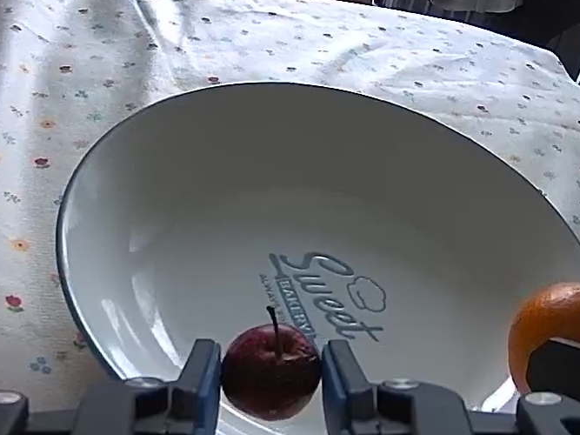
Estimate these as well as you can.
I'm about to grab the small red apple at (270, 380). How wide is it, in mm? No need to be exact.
about 22 mm
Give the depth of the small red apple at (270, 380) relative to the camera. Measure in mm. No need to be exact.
about 135 mm
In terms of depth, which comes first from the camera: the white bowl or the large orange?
the large orange
